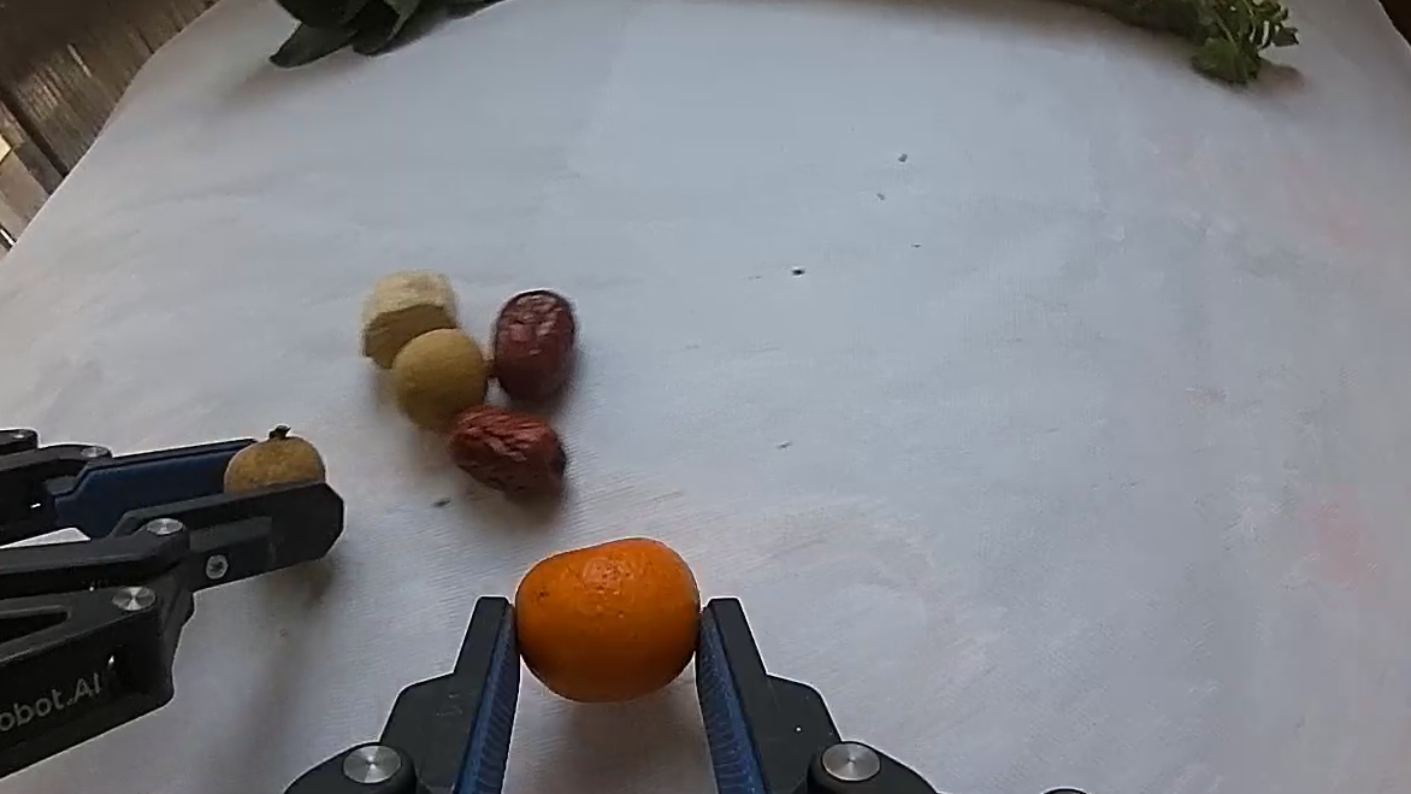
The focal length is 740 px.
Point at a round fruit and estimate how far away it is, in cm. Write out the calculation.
Pixel: (437, 369)
Edges: (401, 406), (477, 345)
Apparent size = sqrt((477 - 401)^2 + (406 - 345)^2) = 97 px
Real size ≈ 2.3 cm
Distance from the camera = focal length * real size / apparent size = 740 * 2.3 / 97 = 17.5 cm
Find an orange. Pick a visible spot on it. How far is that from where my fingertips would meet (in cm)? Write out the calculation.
Where the fingertips would meet: at (601, 637), depth ≈ 12.9 cm
Orange: at (603, 619), depth ≈ 10.9 cm
Ahead = object depth - fingertip depth = 10.9 - 12.9 = -2.0 cm
Right of the fingertips ≈ 0.0 cm
Down from the fingertips ≈ -0.9 cm
Distance = sqrt(ahead^2 + right^2 + down^2) = sqrt((-2.0)^2 + 0.0^2 + (-0.9)^2) = 2.2 cm
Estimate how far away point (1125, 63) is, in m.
0.196
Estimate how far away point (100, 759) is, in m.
0.157
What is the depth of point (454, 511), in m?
0.171
